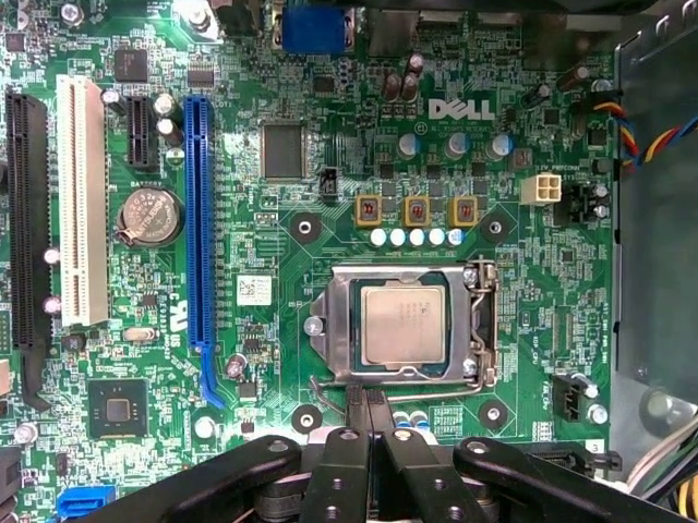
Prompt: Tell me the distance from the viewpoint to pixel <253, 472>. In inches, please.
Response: About 3.8 in.

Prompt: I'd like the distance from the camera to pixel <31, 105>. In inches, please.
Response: About 5.9 in.

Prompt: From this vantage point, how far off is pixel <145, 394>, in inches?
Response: About 6.5 in.

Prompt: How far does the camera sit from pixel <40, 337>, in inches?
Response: About 6.1 in.

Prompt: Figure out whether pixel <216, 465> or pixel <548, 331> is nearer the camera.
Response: Pixel <216, 465>.

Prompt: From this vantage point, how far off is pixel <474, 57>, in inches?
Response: About 6.7 in.

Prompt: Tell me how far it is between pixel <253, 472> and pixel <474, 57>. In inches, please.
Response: About 6.5 in.

